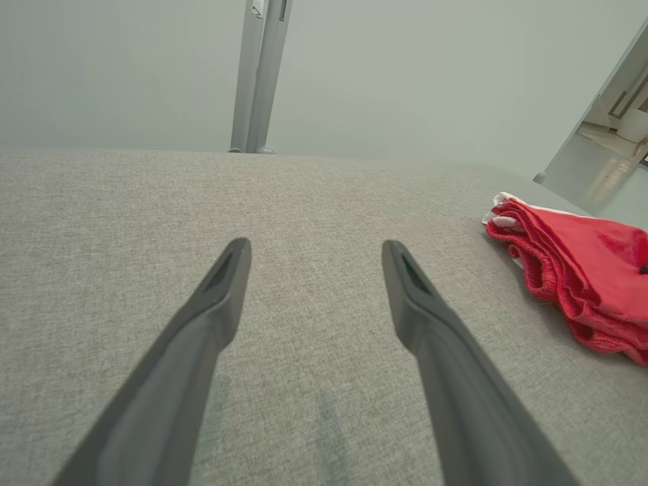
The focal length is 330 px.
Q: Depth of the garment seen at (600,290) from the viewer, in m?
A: 0.212
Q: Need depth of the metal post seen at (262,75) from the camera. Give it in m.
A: 0.566
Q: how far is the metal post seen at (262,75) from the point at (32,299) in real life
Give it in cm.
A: 53.9
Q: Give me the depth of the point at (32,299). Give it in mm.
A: 137
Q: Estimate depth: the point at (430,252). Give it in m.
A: 0.260
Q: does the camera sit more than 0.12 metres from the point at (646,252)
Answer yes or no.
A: yes
